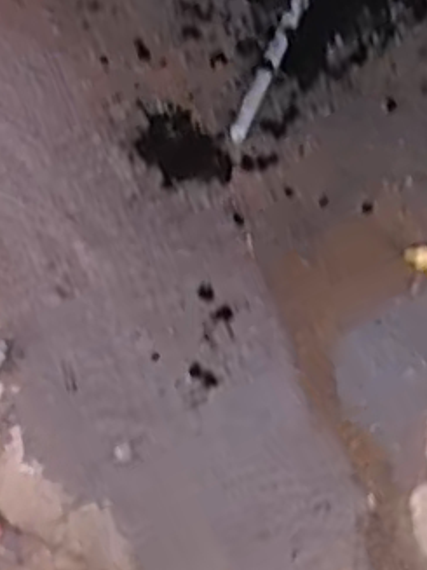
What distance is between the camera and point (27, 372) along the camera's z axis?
61.9 centimetres

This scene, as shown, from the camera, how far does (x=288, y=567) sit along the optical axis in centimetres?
56.8

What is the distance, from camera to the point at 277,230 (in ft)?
2.168

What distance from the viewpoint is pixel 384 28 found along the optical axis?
725 millimetres

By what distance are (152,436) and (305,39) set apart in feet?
1.016

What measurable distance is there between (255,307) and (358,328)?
0.067 m

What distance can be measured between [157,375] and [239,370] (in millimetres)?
52

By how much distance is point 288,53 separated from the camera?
28.02 inches

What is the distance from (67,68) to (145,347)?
22.1cm

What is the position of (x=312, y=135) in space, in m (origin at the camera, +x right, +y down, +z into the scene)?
(0.068, -0.103, 0.693)

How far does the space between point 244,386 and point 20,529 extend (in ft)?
0.538

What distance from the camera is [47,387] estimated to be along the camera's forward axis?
0.615 meters

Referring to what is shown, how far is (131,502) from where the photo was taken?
1.920 feet

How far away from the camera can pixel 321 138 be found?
0.693 m

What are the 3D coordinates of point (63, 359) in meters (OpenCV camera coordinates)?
(-0.096, 0.048, 0.622)

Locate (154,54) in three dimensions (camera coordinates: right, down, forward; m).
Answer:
(-0.043, -0.165, 0.719)

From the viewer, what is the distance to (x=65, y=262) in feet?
2.121
